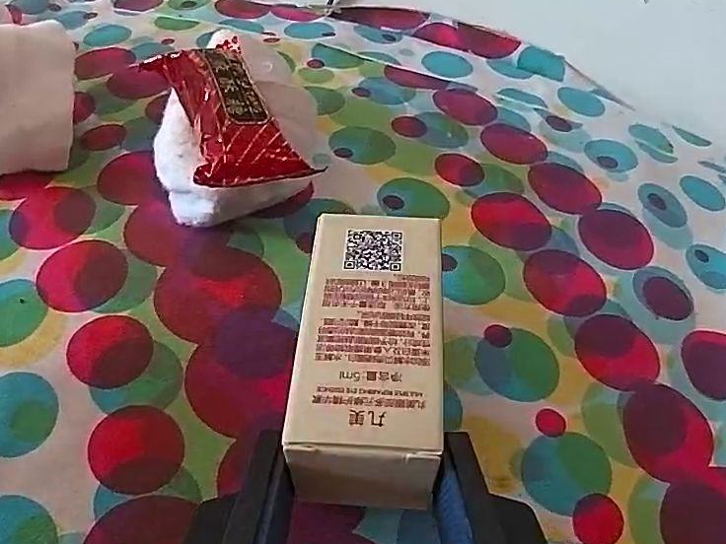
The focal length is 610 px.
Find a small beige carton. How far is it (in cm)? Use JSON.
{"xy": [374, 357], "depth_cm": 11.5}
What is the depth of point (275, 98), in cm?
17.7
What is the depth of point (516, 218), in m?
0.204
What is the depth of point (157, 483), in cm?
12.8
